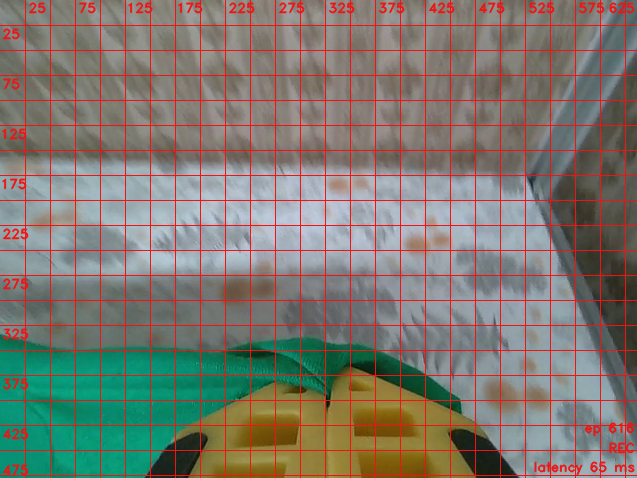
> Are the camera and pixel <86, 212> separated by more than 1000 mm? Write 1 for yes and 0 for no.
0
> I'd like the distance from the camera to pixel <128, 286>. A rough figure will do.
554 mm
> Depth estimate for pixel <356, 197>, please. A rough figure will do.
668 mm
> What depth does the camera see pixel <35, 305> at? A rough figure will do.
535 mm
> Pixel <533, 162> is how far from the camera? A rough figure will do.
710 mm
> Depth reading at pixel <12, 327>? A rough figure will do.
513 mm
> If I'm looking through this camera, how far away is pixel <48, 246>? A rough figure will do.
603 mm
